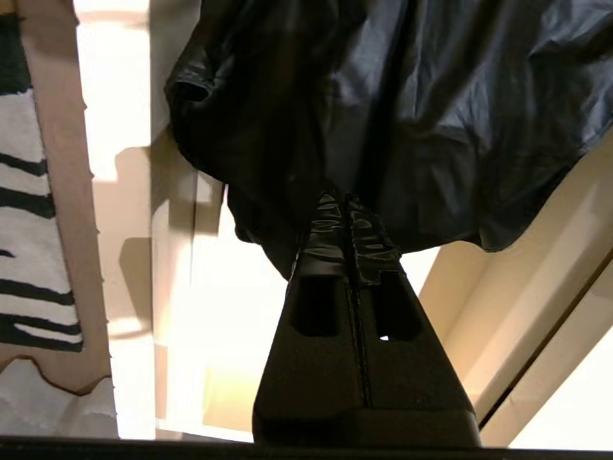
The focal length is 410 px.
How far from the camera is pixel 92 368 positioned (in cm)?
82.0

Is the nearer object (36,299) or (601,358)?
(601,358)

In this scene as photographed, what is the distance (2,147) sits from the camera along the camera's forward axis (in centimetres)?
56.6

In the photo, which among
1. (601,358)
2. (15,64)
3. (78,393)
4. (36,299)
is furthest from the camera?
(78,393)

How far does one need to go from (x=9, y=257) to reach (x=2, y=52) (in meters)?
0.333

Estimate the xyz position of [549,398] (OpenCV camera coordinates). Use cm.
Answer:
(9.7, 6.7, 16.3)

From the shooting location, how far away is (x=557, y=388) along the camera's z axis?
0.160 meters

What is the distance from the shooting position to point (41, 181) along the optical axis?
0.593 metres

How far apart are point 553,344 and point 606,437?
0.045 m

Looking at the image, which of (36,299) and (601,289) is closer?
(601,289)

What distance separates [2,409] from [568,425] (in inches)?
37.55

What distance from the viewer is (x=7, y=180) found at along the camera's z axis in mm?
593

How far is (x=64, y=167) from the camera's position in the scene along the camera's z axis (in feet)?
1.919

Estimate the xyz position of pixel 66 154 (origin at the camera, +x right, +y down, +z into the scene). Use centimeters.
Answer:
(-34.1, -10.7, 57.4)

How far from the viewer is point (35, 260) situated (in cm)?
67.1

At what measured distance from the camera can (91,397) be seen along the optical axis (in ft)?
2.816

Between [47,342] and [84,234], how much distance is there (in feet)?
0.918
